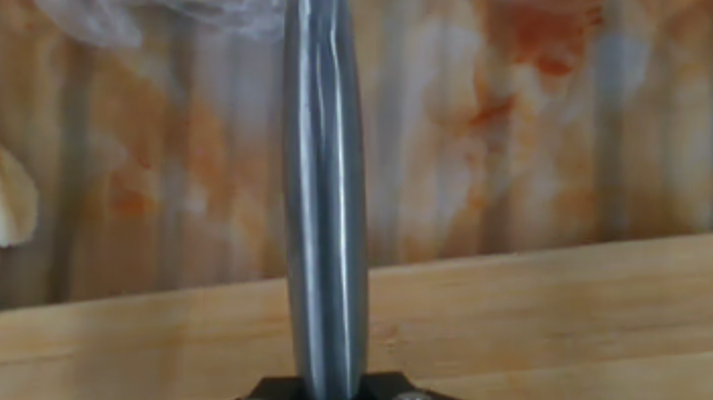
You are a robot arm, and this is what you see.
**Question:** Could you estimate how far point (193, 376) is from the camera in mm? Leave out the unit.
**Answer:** 321

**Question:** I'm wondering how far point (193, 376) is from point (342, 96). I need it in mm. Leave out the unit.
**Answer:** 188

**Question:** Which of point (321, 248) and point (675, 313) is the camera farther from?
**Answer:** point (675, 313)

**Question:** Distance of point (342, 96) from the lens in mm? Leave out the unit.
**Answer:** 160

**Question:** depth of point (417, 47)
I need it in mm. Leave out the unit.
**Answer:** 346

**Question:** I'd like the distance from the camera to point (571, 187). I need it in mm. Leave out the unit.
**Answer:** 337

